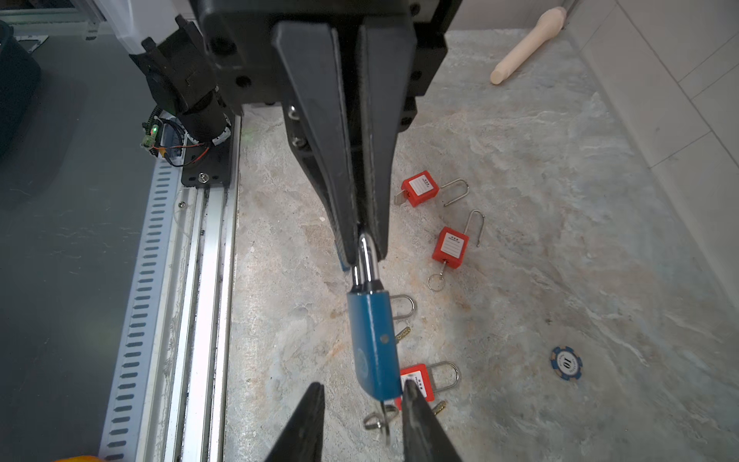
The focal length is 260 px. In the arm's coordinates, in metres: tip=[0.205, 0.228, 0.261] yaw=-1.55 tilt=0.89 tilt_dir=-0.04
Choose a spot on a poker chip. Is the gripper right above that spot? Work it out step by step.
Poker chip: pixel (565, 360)
Spot straight below the gripper: (339, 379)
Error right in the image ≈ 0.299 m
Error up in the image ≈ 0.018 m
Image right, in the arm's axes = (cos(yaw), sin(yaw)) = (cos(-1.55), sin(-1.55)) = (0.021, -1.000)
Image up, in the arm's axes = (-sin(yaw), cos(yaw)) = (1.000, 0.021)
Move = error right × image right + error up × image up = 0.299 × (0.021, -1.000) + 0.018 × (1.000, 0.021) = (0.024, -0.299) m
New position = tip + move = (0.205, 0.228) + (0.024, -0.299) = (0.229, -0.071) m
Distance to move = √(0.024² + (-0.299)²) = 0.300 m
Lined up (within 0.02 m)? 0.300 ≥ 0.02, so no
